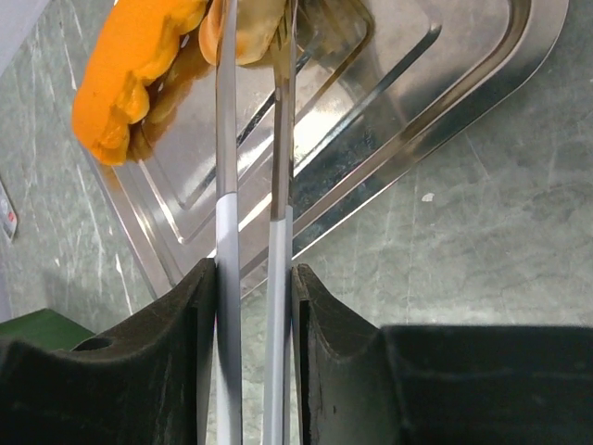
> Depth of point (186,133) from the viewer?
around 29.8 centimeters
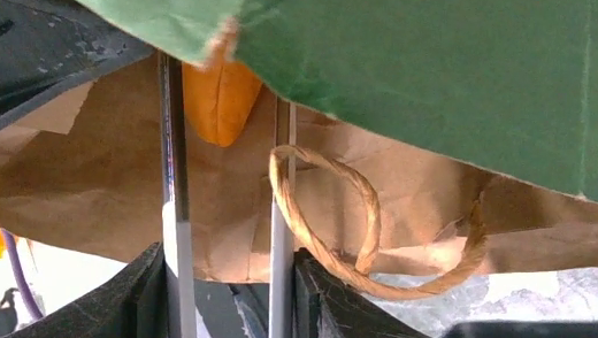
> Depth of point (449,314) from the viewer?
around 24.4 centimeters
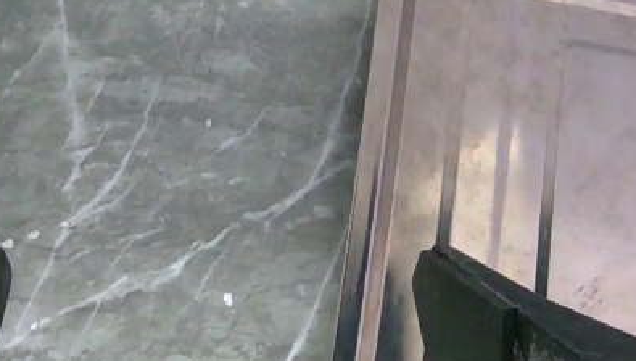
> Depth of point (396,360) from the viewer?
around 29.3 centimeters
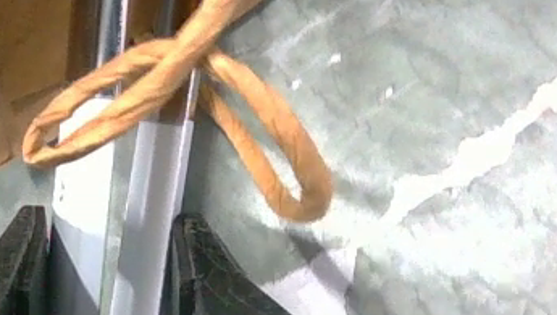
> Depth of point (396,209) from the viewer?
around 13.4 centimeters
